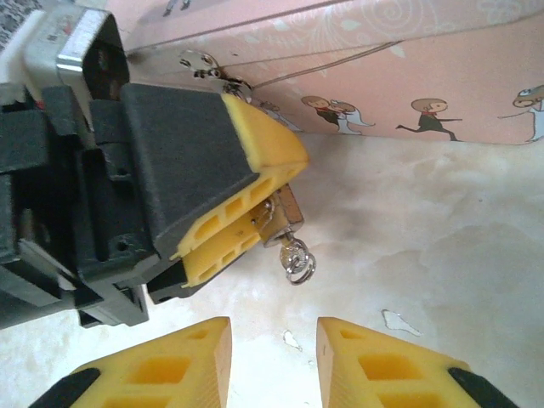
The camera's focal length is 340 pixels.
Question: Of pixel (x=432, y=128) and pixel (x=128, y=45), which sits deeper in the scene?
Answer: pixel (x=128, y=45)

Question: Of pixel (x=453, y=342) and pixel (x=167, y=84), which sits deeper in the scene?
Answer: pixel (x=167, y=84)

Question: Of pixel (x=535, y=161) and pixel (x=434, y=148), which sits deeper in the scene?
Answer: pixel (x=434, y=148)

Question: Find the distance between the key at pixel (x=285, y=239) and the camera.
Answer: 0.138 m

Question: Can you measure the key at pixel (x=285, y=239) to pixel (x=374, y=259)?
Answer: 0.044 m

